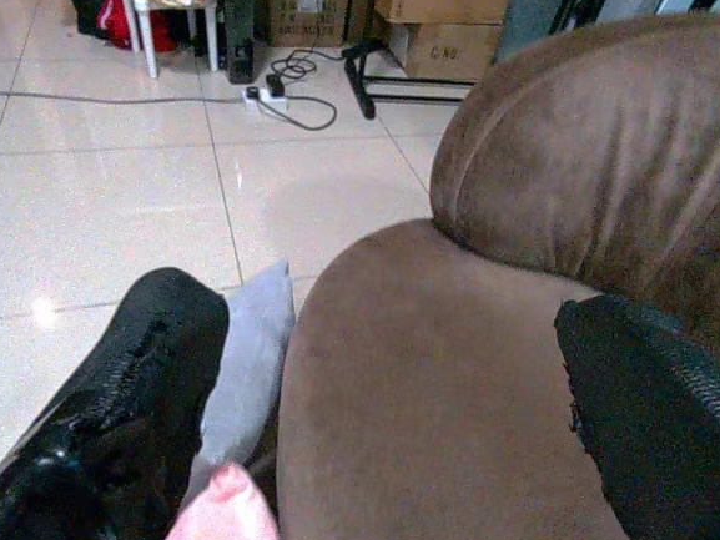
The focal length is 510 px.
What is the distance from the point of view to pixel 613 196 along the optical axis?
0.617m

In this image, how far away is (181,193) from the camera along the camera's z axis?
1248mm

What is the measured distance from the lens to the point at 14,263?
41.02 inches

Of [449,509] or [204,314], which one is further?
[449,509]

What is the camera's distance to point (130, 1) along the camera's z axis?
5.117 ft

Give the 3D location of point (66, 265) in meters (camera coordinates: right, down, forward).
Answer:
(-0.619, -0.010, 1.057)

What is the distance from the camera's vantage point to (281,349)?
23.44 inches

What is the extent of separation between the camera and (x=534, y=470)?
18.34 inches

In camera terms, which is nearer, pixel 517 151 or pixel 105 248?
pixel 517 151

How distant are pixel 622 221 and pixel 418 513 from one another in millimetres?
431

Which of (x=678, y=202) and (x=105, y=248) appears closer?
(x=678, y=202)

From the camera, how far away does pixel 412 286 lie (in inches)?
24.27

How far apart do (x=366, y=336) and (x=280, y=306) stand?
0.434 feet

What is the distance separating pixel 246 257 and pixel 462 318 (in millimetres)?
670

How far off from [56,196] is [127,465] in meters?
1.337

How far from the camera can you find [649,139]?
1.916 feet

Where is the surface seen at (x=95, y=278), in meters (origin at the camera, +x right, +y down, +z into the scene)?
(-0.551, 0.019, 1.044)

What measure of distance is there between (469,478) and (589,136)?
0.409 metres

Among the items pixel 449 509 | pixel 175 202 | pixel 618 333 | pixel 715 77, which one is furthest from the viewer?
pixel 175 202

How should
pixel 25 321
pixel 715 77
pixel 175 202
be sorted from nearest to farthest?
pixel 715 77 < pixel 25 321 < pixel 175 202

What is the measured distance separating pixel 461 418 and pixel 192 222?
89.1 centimetres

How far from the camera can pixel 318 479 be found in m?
0.462

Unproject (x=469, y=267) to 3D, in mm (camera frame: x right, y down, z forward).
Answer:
(144, -3, 665)
